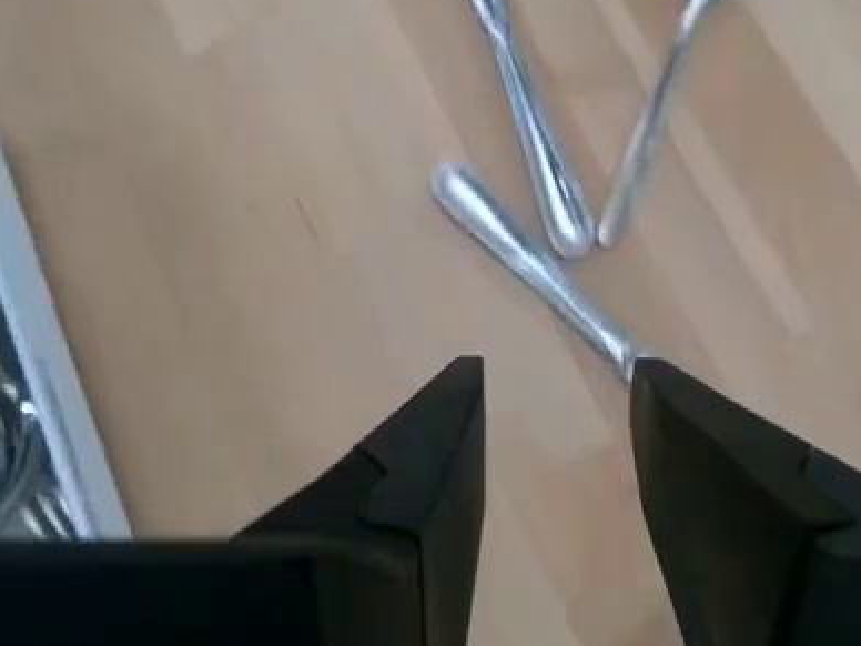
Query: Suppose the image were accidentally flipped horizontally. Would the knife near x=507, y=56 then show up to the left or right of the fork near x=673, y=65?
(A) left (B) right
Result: B
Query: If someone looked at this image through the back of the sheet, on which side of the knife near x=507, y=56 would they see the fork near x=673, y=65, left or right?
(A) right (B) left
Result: B
